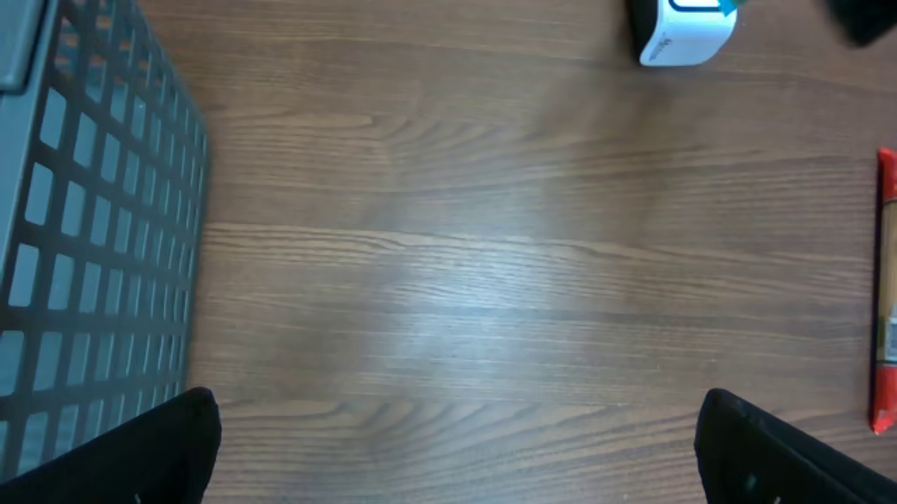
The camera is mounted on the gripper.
What's the sideways correction so the jaws line up with the grey basket at pixel column 104, row 154?
A) right 19.0 centimeters B) left 19.0 centimeters
B
Give the along-axis distance from the fingertip plane to the grey basket at pixel column 104, row 154.
A) 17.4 centimeters B) 10.1 centimeters C) 5.8 centimeters
A
wrist cam: the grey basket at pixel column 104, row 154 above or below the jaws' center line, how far
Up 1.2 centimeters.
